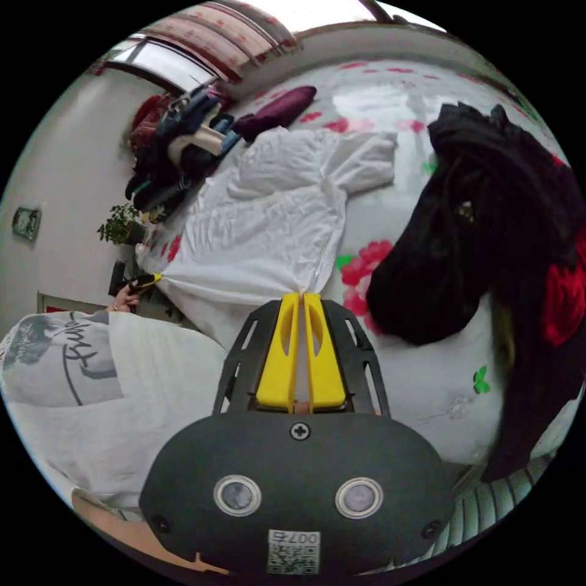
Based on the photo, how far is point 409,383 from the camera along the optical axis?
20.3 cm

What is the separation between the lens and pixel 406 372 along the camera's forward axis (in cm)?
20.9

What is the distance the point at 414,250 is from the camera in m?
0.18

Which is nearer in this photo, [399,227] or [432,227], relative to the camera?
[432,227]

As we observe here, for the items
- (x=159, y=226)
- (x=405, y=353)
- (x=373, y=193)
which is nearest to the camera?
(x=405, y=353)

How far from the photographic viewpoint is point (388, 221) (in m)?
0.26

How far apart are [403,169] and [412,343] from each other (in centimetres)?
34.5

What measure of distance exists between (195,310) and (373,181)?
1.891ft

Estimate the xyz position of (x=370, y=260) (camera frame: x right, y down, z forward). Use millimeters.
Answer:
(129, -66, 269)

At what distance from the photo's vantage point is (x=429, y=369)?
19.3 centimetres

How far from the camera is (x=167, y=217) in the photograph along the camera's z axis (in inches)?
37.52

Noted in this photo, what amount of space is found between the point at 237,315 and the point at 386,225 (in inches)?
14.07

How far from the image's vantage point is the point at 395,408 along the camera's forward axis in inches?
8.00

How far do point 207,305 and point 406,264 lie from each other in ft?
1.54

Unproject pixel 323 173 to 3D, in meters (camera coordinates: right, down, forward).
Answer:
(0.068, -0.291, 0.332)

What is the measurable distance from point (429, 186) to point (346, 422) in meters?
0.36

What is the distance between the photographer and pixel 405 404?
19.8 cm

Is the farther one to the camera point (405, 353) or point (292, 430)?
point (405, 353)

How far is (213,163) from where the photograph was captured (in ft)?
2.31

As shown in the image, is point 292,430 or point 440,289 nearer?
point 292,430

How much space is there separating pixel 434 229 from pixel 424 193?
0.323 ft

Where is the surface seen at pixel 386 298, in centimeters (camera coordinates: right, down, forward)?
(12.5, -0.2, 21.4)

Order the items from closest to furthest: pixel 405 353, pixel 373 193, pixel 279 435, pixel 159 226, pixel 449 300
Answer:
pixel 279 435
pixel 449 300
pixel 405 353
pixel 373 193
pixel 159 226
